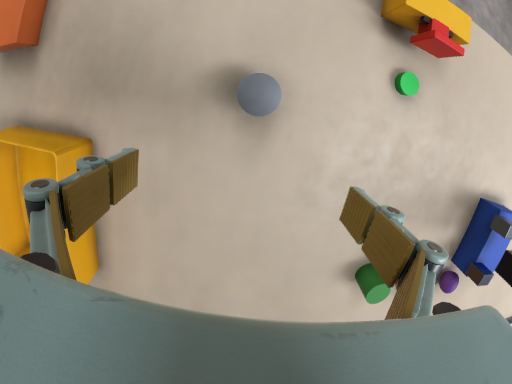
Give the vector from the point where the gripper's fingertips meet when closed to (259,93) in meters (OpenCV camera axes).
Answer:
(0.014, -0.109, 0.075)

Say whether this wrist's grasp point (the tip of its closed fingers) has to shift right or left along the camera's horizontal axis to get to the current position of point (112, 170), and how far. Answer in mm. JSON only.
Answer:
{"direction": "left", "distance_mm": 85}

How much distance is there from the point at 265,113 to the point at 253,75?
0.047 metres

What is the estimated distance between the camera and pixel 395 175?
0.385 meters

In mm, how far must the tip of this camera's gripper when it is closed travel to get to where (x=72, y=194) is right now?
127

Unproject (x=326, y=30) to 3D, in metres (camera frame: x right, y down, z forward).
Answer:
(0.102, -0.233, 0.301)

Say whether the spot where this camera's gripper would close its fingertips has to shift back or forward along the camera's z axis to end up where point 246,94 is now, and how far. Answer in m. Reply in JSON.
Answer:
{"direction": "forward", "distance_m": 0.075}

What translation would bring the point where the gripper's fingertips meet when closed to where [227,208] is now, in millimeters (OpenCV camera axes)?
(-35, 32, 199)

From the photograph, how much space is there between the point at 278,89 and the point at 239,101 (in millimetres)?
48

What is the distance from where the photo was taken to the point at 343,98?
33.9 cm

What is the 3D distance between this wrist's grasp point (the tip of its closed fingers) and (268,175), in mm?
184

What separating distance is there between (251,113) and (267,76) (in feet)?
0.157

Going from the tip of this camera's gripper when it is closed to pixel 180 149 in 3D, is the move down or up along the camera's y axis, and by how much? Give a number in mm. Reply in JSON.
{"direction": "up", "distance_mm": 59}

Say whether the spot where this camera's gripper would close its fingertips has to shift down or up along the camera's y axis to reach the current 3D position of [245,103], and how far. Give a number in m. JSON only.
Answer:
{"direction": "up", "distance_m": 0.098}

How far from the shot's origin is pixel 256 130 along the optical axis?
1.165 feet

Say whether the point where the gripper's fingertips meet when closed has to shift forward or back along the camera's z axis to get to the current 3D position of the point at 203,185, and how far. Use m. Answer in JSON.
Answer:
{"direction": "forward", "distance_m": 0.184}

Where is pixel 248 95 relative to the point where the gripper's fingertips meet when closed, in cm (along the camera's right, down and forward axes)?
(0.1, -10.6, 7.6)

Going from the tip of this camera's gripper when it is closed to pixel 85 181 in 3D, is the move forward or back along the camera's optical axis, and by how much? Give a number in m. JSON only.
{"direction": "back", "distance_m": 0.085}

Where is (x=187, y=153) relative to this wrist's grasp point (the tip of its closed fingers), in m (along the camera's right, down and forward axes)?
(-0.093, -0.053, 0.165)

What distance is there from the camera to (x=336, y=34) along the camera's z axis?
30.3cm
